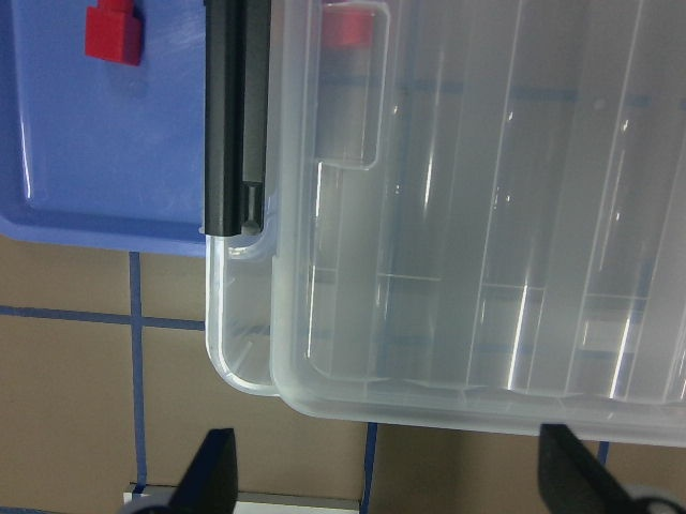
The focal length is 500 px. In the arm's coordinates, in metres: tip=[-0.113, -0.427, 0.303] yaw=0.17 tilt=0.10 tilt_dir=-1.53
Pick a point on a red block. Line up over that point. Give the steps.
Red block: pixel (113, 29)
Spot straight below the gripper: (365, 250)
Error right in the image ≈ -0.200 m
Error up in the image ≈ 0.189 m
Image right, in the arm's axes = (cos(yaw), sin(yaw)) = (cos(0.17), sin(0.17)) = (0.986, 0.169)
Image up, in the arm's axes = (-sin(yaw), cos(yaw)) = (-0.169, 0.986)
Move = error right × image right + error up × image up = -0.200 × (0.986, 0.169) + 0.189 × (-0.169, 0.986) = (-0.229, 0.153) m
Goal = tip + move = (-0.113, -0.427) + (-0.229, 0.153) = (-0.342, -0.274) m
Distance to move = √((-0.229)² + 0.153²) = 0.275 m
Lined up to begin with (within 0.02 m)? 0.275 ≥ 0.02, so no
